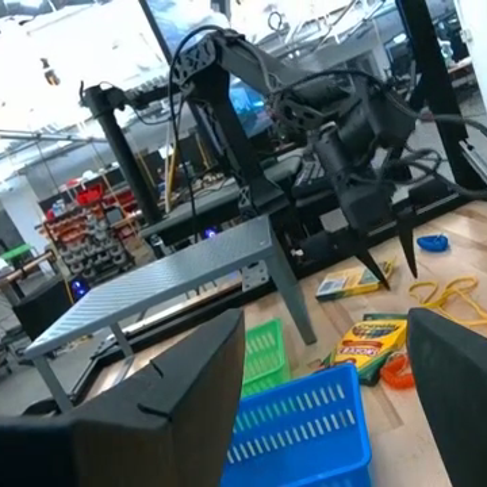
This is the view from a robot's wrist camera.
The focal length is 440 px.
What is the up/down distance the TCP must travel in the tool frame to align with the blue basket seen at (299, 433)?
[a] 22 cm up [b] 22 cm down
b
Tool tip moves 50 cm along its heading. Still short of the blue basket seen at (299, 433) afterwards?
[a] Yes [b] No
b
